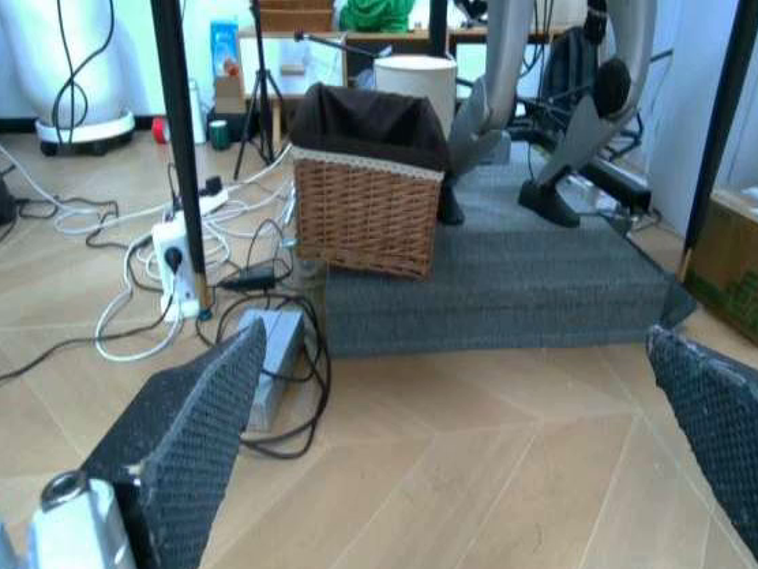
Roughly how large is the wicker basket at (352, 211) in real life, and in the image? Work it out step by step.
Real size: about 28.5 cm
Edge pixels: (299, 203), (435, 224)
Size in the image = sqrt((435 - 299)^2 + (224 - 203)^2) = 138 px
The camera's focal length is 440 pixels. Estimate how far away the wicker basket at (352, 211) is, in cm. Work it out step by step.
Distance from the camera = focal length * real size / size in the image = 440 * 28.5 / 138 = 90.9 cm
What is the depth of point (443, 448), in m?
0.795
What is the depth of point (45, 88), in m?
1.859
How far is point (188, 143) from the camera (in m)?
0.882
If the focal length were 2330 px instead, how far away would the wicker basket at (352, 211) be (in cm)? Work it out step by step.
Distance from the camera = focal length * real size / size in the image = 2330 * 28.5 / 138 = 481.2 cm
